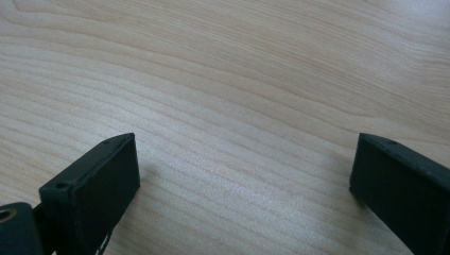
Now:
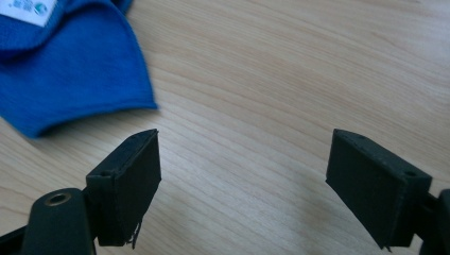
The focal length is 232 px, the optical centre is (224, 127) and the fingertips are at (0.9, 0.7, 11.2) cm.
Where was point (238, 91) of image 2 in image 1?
[197, 60]
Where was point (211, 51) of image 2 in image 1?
[165, 17]
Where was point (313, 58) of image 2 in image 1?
[281, 19]
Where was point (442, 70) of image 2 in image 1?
[416, 26]
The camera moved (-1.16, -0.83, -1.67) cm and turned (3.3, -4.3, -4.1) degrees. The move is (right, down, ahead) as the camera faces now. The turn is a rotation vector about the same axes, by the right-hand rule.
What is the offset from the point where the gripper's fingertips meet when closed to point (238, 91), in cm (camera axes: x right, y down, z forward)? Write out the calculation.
In image 1: (197, 60)
Lens distortion: small
With the camera's turn undone = (197, 60) rotated by (-3.3, 4.3, 4.1) degrees = (219, 73)
Parallax in x = 219 - 238 = -19 px
Pixels from centre = 219 - 224 = -5 px
Depth = (focal length × move right - pixels from centre × move ahead) / parallax = (232 × (-1.16) - (-5) × (-1.67)) / (-19) = (-269.12 - 8.35) / (-19) = -277.47 / (-19) = 14.6 cm
Right of the camera = (x - centre x) × depth / focal length = (238 - 224) × 14.6 / 232 = 0.9 cm
Down from the camera = (y - centre y) × depth / focal length = (91 - 127) × 14.6 / 232 = -2.3 cm
Offset = (right, down, depth) - fingertips = (0.9, -2.3, 14.6) - (0.9, 0.7, 11.2) = (0.0, -3.0, 3.4) cm
Between the fingers? no
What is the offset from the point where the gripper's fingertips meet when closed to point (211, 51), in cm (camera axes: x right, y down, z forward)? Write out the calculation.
In image 1: (165, 17)
Lens distortion: small
With the camera's turn undone = (165, 17) rotated by (-3.3, 4.3, 4.1) degrees = (192, 31)
Parallax in y = 31 - 51 = -20 px
Pixels from centre = 31 - 127 = -96 px
Depth = (focal length × move down - pixels from centre × move ahead) / parallax = (232 × (-0.83) - (-96) × (-1.67)) / (-20) = (-192.56 - 160.32) / (-20) = -352.88 / (-20) = 17.6 cm
Right of the camera = (x - centre x) × depth / focal length = (211 - 224) × 17.6 / 232 = -1.0 cm
Down from the camera = (y - centre y) × depth / focal length = (51 - 127) × 17.6 / 232 = -5.8 cm
Offset = (right, down, depth) - fingertips = (-1.0, -5.8, 17.6) - (0.9, 0.7, 11.2) = (-1.9, -6.5, 6.4) cm
Between the fingers? no
